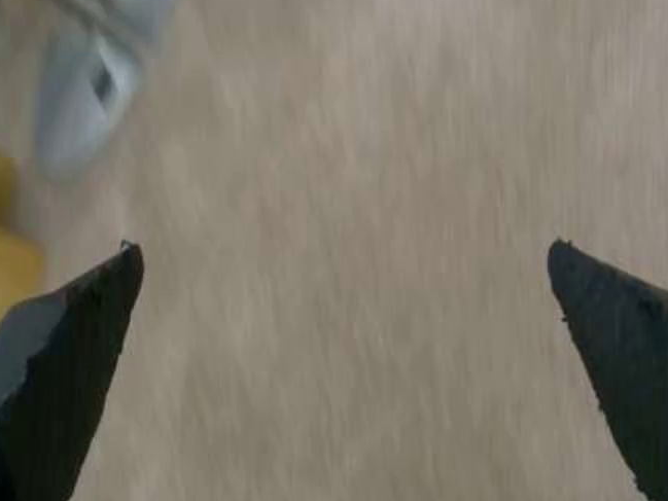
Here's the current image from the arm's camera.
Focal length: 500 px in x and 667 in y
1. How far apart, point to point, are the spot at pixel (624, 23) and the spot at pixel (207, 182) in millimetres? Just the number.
478
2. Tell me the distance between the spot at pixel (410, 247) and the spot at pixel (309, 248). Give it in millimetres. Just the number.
120
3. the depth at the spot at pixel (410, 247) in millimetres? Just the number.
451
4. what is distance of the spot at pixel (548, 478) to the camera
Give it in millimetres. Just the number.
345
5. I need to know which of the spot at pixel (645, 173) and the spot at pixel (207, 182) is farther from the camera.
spot at pixel (207, 182)
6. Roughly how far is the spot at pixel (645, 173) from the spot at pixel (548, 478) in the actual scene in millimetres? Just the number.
170
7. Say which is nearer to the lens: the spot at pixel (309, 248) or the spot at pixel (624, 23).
spot at pixel (624, 23)
